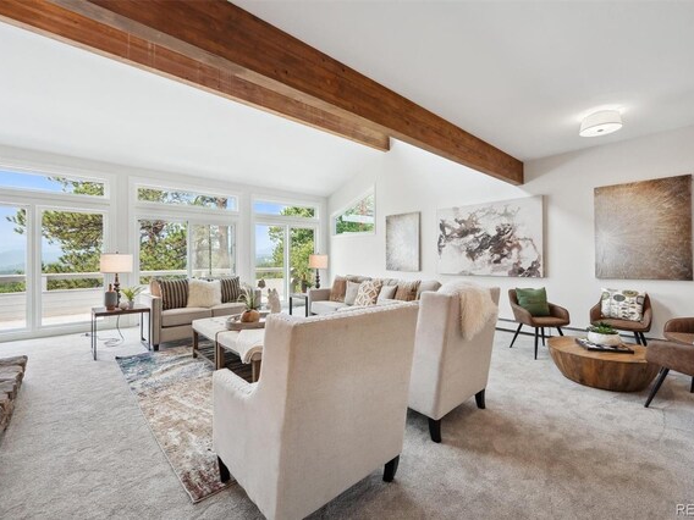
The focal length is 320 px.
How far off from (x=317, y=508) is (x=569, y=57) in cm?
303

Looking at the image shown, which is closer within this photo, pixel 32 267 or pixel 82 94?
pixel 82 94

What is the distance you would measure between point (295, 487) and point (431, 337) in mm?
1088

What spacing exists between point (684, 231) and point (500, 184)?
7.03 feet

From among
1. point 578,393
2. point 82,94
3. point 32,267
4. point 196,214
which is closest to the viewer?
point 578,393

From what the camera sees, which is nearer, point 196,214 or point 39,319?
point 39,319

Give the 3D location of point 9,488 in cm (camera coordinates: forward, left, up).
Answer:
(168, 168, -115)

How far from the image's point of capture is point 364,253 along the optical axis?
6886 millimetres

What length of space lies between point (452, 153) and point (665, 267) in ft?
8.78

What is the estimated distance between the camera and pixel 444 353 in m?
1.88

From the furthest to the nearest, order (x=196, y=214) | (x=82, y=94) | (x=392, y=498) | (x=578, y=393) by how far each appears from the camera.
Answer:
(x=196, y=214), (x=82, y=94), (x=578, y=393), (x=392, y=498)

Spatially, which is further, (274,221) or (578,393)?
(274,221)

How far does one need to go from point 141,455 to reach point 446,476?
176 cm

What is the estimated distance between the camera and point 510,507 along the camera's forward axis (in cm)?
143

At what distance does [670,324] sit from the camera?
9.46 ft

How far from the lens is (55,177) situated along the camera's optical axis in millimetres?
4926

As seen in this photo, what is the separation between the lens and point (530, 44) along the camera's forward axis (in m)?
1.97

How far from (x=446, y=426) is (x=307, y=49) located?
269 cm

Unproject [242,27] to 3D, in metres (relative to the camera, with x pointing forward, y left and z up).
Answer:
(1.79, 0.57, 1.29)

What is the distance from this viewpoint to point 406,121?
9.02 feet

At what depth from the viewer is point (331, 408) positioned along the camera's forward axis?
126 cm

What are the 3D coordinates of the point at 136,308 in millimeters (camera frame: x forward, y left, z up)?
(4109, 2620, -605)

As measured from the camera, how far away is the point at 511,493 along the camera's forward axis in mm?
1506
